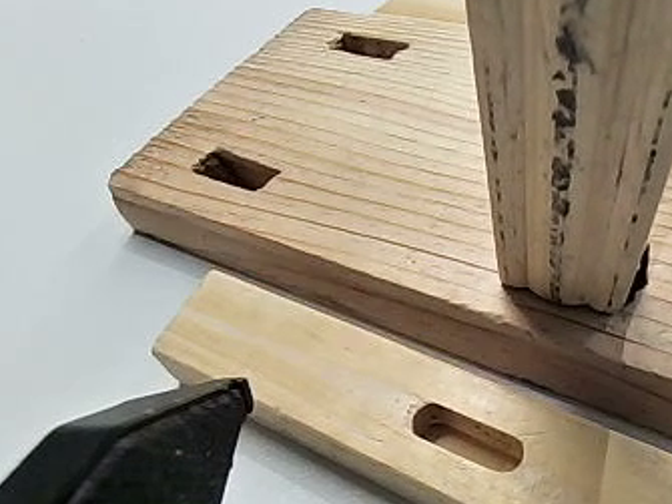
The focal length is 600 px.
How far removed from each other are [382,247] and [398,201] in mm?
20

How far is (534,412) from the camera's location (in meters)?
0.134

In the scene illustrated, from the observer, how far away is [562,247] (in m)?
0.133

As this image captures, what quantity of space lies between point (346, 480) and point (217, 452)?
0.236 feet

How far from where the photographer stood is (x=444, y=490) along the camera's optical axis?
128 mm

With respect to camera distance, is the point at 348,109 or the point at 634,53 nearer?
the point at 634,53

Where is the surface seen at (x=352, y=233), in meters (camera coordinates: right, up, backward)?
(0.005, 0.005, -0.189)

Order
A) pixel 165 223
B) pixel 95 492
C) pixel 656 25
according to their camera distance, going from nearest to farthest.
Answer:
pixel 95 492, pixel 656 25, pixel 165 223

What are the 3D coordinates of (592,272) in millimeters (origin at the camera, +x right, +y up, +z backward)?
(59, -4, -134)

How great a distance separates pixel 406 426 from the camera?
0.142m

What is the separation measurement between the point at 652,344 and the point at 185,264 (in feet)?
0.571

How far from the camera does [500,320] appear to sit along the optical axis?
15.2 centimetres

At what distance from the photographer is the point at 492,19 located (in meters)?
0.103

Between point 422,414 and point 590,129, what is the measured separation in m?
0.077

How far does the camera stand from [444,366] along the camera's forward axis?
0.151 m

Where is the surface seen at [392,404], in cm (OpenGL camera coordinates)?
(1.4, -3.8, -14.8)

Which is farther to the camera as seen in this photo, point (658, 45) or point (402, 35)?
point (402, 35)

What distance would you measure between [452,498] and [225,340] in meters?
0.082

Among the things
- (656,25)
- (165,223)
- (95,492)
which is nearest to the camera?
(95,492)

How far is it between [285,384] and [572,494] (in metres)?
0.079

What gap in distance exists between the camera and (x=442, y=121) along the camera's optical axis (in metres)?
0.218

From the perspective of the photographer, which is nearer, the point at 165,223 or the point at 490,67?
the point at 490,67

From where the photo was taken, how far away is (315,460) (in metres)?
0.160
